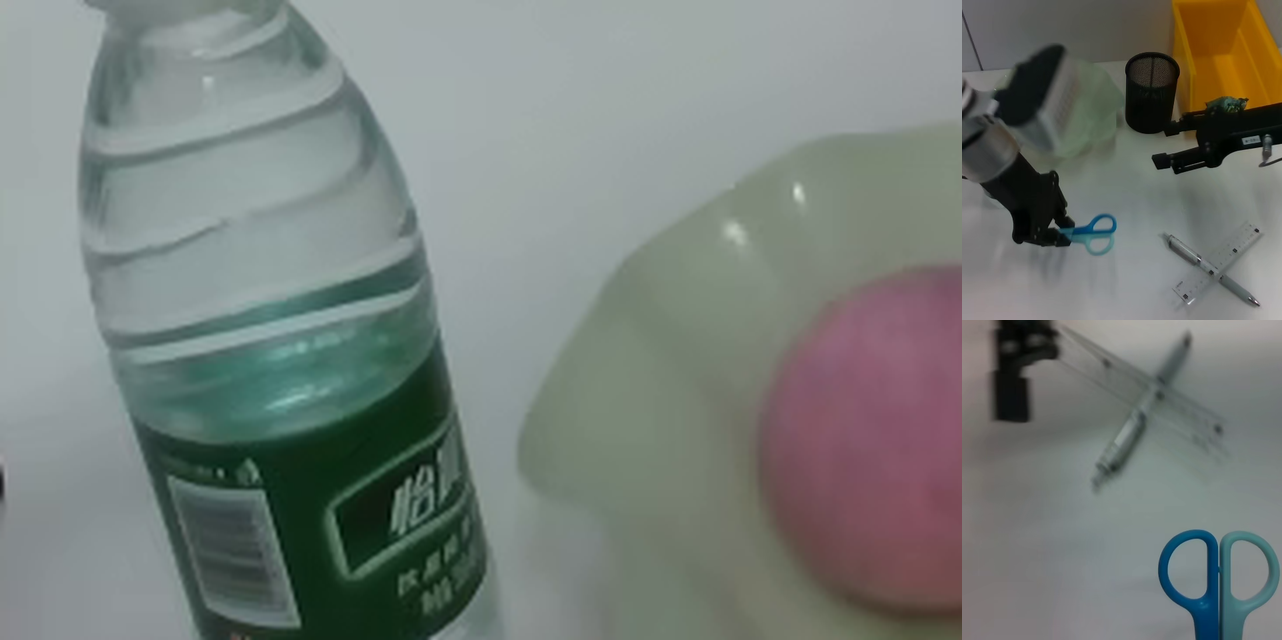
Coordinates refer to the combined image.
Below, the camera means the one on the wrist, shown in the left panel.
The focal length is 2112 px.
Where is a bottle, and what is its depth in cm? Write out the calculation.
Location: (271, 414)
Edge pixels: (104, 345), (429, 270)
Size in the image = √((429 − 104)² + (345 − 270)²) = 334 px
True size ≈ 5.9 cm
Depth = focal length × true size / size in the image = 2112 × 5.9 / 334 = 37.3 cm
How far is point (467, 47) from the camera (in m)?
0.686
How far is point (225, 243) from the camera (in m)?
0.357
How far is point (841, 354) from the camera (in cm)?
39.9
